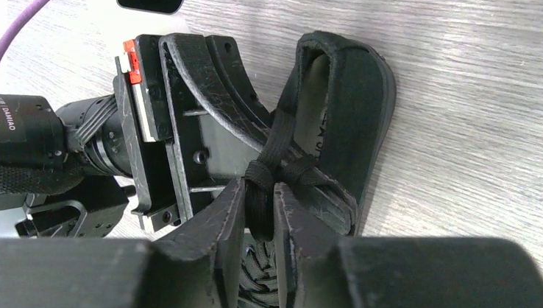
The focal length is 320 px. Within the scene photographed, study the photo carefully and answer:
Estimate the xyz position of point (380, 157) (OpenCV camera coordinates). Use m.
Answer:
(0.073, 0.002, 0.216)

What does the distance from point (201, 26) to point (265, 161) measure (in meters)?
0.187

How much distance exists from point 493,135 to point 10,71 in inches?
24.75

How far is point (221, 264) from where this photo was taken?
0.089m

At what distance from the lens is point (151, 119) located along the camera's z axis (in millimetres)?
151

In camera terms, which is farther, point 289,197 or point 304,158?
point 304,158

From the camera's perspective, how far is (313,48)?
15.6 cm

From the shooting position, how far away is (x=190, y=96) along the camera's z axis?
0.160 m

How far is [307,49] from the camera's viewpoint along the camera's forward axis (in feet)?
0.515

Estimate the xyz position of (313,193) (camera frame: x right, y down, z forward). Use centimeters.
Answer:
(1.9, 1.8, 14.7)

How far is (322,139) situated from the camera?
187 mm

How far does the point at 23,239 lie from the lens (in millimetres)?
34

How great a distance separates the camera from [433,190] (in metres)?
0.202

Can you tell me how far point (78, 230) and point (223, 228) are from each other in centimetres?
18.8

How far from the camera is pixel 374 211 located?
22.3 centimetres

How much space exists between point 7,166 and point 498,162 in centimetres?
27.0

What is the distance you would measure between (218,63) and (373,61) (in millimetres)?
85

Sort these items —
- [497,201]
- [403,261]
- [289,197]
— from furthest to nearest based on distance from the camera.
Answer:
[497,201] → [289,197] → [403,261]

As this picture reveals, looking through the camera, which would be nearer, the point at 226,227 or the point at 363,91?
the point at 226,227

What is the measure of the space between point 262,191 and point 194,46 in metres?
0.078

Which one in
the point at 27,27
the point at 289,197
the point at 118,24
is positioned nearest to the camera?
the point at 289,197

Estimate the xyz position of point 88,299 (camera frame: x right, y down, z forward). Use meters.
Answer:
(-0.018, 0.014, 0.030)
